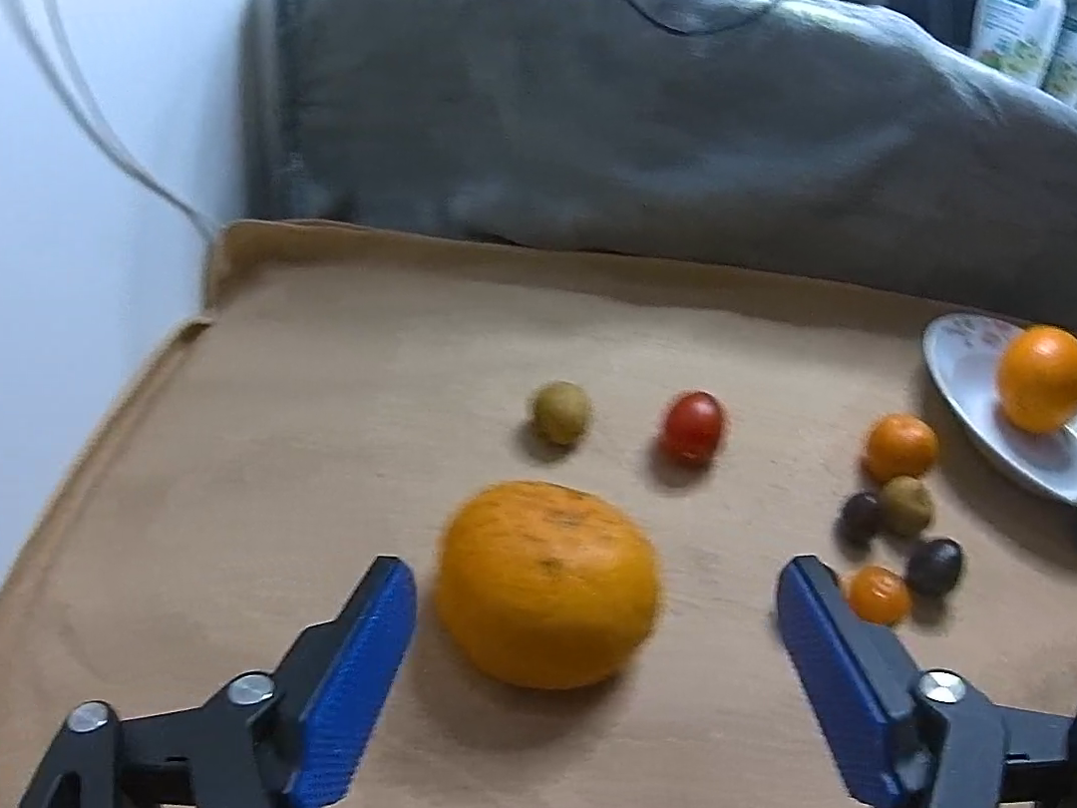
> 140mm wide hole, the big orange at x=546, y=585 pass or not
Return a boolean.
true
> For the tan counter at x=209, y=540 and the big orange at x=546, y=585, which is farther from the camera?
the tan counter
